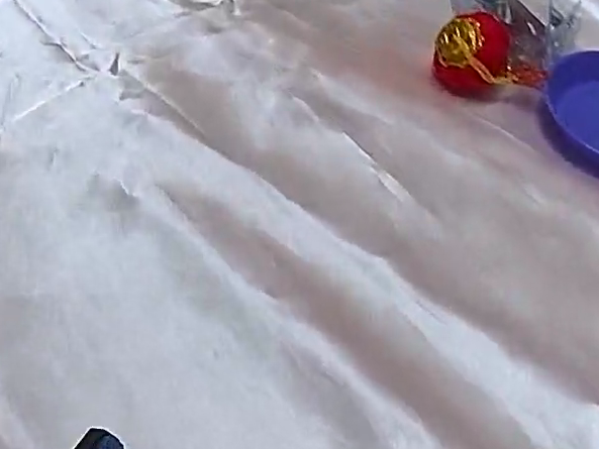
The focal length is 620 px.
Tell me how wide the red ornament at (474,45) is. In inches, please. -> 1.3 inches wide.
